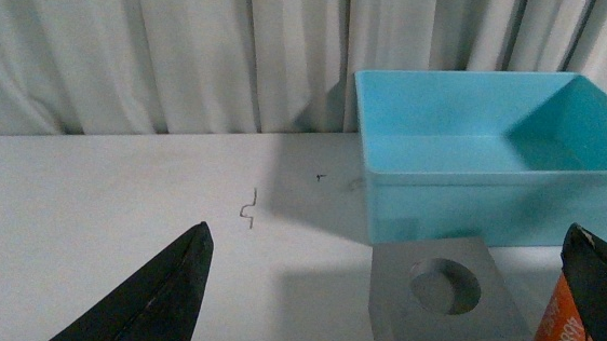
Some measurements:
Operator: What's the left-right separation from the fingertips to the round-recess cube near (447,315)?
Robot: Right by 6.3 cm
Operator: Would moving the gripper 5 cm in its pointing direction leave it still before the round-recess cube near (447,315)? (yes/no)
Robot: Yes
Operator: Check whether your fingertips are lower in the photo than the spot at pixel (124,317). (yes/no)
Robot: No
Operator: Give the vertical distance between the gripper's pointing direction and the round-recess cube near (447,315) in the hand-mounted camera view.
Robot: Down by 17.5 cm
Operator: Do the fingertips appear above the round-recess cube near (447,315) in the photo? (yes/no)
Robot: Yes
